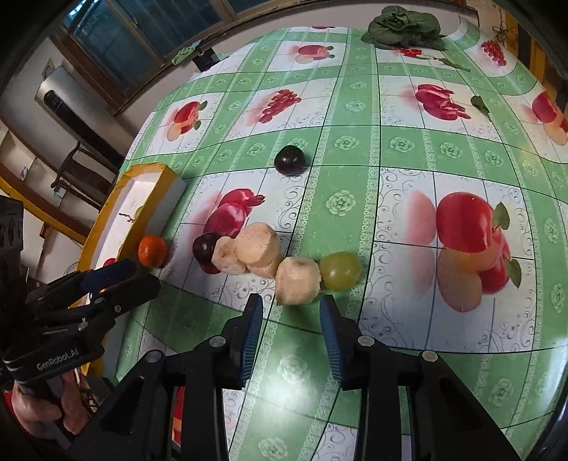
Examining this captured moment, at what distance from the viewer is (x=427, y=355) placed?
63 millimetres

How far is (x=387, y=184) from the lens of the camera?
0.16 meters

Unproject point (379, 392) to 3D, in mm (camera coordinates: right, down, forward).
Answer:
(27, 45, 51)

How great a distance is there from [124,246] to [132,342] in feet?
0.37

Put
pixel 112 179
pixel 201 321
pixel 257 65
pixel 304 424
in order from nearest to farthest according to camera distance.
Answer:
pixel 304 424 < pixel 201 321 < pixel 257 65 < pixel 112 179

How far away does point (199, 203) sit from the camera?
226 millimetres

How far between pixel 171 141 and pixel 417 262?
1.311 ft

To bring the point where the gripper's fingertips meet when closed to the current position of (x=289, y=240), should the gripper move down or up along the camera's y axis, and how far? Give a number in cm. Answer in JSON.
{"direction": "up", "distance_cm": 3.9}

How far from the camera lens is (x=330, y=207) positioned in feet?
0.55

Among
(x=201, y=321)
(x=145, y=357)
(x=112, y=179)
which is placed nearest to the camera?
(x=145, y=357)

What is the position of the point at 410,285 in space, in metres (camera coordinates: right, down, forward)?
(0.077, 0.027, 0.123)

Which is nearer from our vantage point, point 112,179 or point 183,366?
point 183,366

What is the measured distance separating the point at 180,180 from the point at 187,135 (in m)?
0.13

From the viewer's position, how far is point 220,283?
0.571ft

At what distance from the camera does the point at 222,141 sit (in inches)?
10.57

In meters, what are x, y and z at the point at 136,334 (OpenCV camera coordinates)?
(-0.174, 0.103, 0.189)

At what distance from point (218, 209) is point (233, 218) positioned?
2.7 cm

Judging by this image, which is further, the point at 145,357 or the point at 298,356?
the point at 298,356

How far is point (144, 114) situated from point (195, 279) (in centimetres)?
197.2

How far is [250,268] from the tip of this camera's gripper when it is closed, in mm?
41

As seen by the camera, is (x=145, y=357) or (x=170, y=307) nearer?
(x=145, y=357)

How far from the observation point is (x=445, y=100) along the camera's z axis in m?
0.17

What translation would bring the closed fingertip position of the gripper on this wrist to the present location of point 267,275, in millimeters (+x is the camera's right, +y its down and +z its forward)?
(-17, -15, 22)

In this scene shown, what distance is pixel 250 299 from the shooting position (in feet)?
0.37

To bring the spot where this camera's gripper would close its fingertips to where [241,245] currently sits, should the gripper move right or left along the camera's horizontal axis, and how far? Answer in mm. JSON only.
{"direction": "left", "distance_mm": 32}

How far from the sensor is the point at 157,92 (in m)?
1.14

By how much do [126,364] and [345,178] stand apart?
1.037 ft
